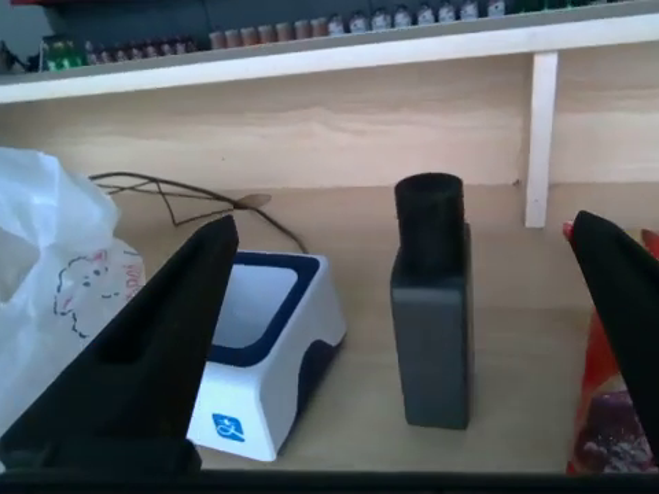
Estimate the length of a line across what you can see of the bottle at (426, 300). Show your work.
Actual size ≈ 3.6 cm
Opposite edges: (392, 301), (468, 300)
Size in the image = √((468 − 392)² + (301 − 300)²) = 76 px
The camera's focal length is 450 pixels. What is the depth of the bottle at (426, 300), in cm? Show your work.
Distance from the camera = focal length × actual size ÷ size in the image = 450 × 3.6 ÷ 76 = 21.3 cm
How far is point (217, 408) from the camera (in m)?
0.25
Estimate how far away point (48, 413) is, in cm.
6.6
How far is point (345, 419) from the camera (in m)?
0.30
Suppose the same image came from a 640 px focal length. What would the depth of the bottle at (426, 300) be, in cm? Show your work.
Distance from the camera = focal length × actual size ÷ size in the image = 640 × 3.6 ÷ 76 = 30.3 cm
